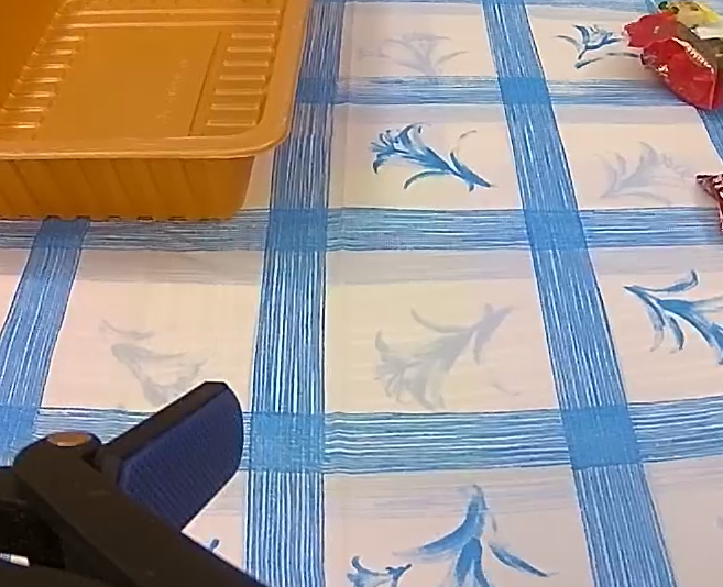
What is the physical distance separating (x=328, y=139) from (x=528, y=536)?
23.5 centimetres

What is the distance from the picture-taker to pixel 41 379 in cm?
32.7

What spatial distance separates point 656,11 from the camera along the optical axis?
0.509 meters

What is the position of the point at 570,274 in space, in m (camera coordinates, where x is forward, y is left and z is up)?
(0.362, -0.094, 0.008)

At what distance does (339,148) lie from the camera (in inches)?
16.59

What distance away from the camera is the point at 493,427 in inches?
12.25

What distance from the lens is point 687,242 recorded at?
37.2cm

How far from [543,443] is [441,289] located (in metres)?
0.086

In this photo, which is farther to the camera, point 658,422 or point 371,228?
point 371,228

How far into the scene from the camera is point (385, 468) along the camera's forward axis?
30.1cm

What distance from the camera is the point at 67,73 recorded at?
1.539 ft

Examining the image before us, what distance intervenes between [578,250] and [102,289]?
21.8 cm

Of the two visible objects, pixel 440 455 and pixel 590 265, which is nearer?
pixel 440 455

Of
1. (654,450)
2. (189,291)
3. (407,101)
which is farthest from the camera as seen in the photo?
(407,101)

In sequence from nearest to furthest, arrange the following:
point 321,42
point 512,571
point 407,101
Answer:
point 512,571
point 407,101
point 321,42

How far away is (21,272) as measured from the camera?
36.4 cm

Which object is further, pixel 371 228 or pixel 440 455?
pixel 371 228

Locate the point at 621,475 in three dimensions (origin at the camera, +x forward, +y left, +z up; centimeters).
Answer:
(29.4, -9.5, -7.0)

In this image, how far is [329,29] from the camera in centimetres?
49.6

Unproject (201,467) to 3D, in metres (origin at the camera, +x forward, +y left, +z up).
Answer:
(0.124, 0.025, -0.027)

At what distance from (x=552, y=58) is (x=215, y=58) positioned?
206mm

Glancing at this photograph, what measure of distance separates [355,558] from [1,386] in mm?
164

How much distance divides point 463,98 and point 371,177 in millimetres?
85
